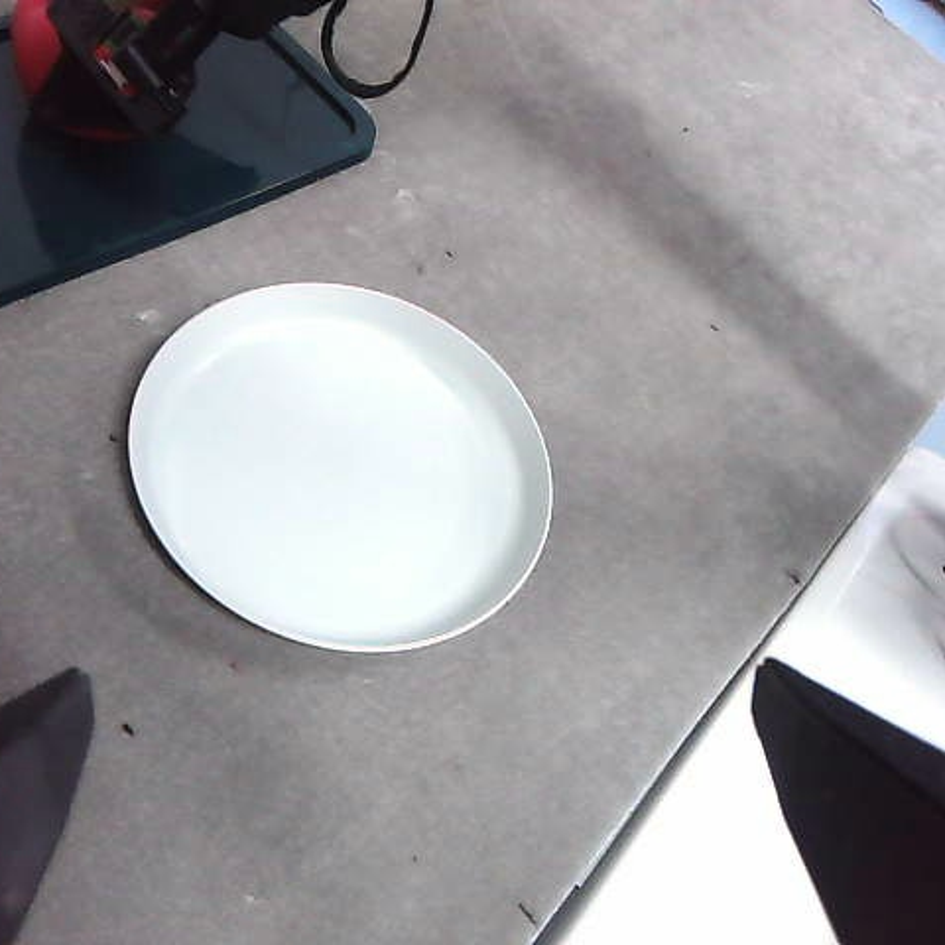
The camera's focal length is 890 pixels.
Query: Up or down, in the image from the gripper's camera, to point the fingers at the tomato?
(A) down (B) up
Result: (B) up
Query: Estimate the distance from the camera to the plate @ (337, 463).
(A) 403 millimetres (B) 747 millimetres (C) 1385 millimetres
Result: (A) 403 millimetres
Query: What's the depth to the tomato?
(A) 413 millimetres (B) 664 millimetres
Result: (A) 413 millimetres
Query: Whether the plate is to the gripper's right.
(A) Yes (B) No
Result: (B) No
Query: How big is the sideways gap from the hand to the tomato, and which way?
(A) 181 millimetres to the left (B) 181 millimetres to the right
Result: (A) 181 millimetres to the left
